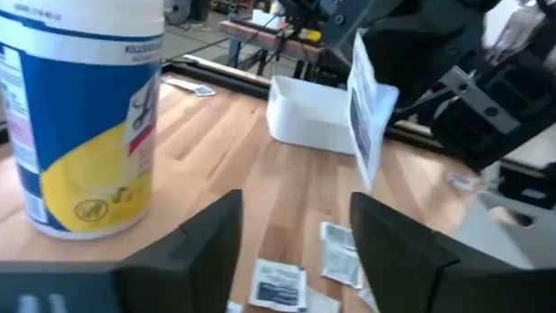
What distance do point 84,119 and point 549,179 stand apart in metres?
0.935

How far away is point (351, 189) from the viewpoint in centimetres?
45.5

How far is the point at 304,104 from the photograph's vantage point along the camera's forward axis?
64.3 cm

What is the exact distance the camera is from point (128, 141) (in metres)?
0.232

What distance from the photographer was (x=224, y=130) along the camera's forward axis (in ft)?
1.707

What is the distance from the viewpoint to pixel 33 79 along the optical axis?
18.3cm

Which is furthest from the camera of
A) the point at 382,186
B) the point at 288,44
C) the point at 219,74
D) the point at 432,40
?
the point at 288,44

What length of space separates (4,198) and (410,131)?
74.7cm

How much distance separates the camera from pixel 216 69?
0.770 m

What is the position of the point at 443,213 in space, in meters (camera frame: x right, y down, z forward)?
(0.261, 0.090, 0.460)

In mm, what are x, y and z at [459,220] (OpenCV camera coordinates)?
(283, 99, 455)

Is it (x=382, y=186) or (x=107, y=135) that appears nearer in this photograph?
(x=107, y=135)

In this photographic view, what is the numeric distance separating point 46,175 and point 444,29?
28.2 centimetres

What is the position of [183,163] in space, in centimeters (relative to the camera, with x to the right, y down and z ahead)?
(-12.9, 1.0, 40.1)

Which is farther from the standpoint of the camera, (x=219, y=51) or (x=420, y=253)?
(x=219, y=51)

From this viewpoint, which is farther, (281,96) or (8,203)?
(281,96)

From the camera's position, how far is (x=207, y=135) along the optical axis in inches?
19.21

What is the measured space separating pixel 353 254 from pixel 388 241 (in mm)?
274

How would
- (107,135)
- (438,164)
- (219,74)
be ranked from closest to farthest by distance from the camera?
1. (107,135)
2. (438,164)
3. (219,74)

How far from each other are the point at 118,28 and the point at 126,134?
3.12 inches

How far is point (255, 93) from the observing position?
72.0 cm

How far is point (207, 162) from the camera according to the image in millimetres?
418

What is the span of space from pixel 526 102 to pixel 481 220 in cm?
21.7
